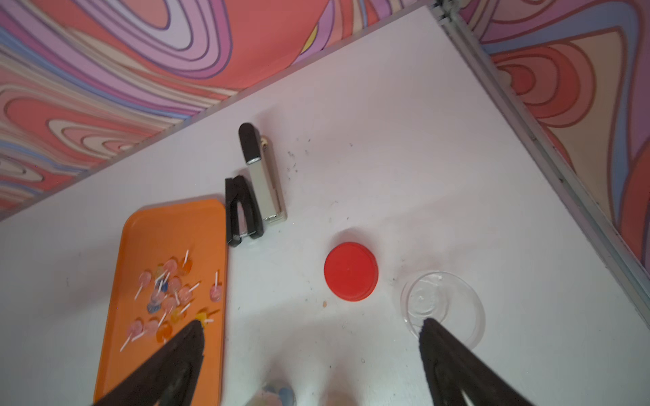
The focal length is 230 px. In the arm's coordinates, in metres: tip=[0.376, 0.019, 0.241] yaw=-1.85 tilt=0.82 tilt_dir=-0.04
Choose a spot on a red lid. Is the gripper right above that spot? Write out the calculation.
Red lid: pixel (350, 264)
Spot straight below the gripper: (354, 300)
Offset right in the picture ~ -0.003 m
Offset up in the picture ~ 0.042 m
Picture right, in the arm's axes = (cos(yaw), sin(yaw)) = (cos(-1.85), sin(-1.85)) = (-0.276, -0.961)
Picture up, in the arm's axes = (-sin(yaw), cos(yaw)) = (0.961, -0.276)
Move = offset right * picture right + offset up * picture up = -0.003 * (-0.276, -0.961) + 0.042 * (0.961, -0.276) = (0.041, -0.009) m
Target = tip + move = (0.376, 0.019) + (0.041, -0.009) = (0.417, 0.010) m
Distance to move = sqrt(0.041**2 + (-0.009)**2) = 0.042 m
Lined up (within 0.02 m)? 0.042 >= 0.02, so no
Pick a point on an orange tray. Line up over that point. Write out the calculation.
Orange tray: pixel (168, 230)
Spot straight below the gripper: (354, 300)
Offset right in the picture ~ -0.336 m
Offset up in the picture ~ 0.104 m
Picture right, in the arm's axes = (cos(yaw), sin(yaw)) = (cos(-1.85), sin(-1.85)) = (-0.276, -0.961)
Picture up, in the arm's axes = (-sin(yaw), cos(yaw)) = (0.961, -0.276)
Move = offset right * picture right + offset up * picture up = -0.336 * (-0.276, -0.961) + 0.104 * (0.961, -0.276) = (0.193, 0.294) m
Target = tip + move = (0.376, 0.019) + (0.193, 0.294) = (0.569, 0.313) m
Distance to move = sqrt(0.193**2 + 0.294**2) = 0.352 m
Lined up to begin with (within 0.02 m)? 0.352 >= 0.02, so no
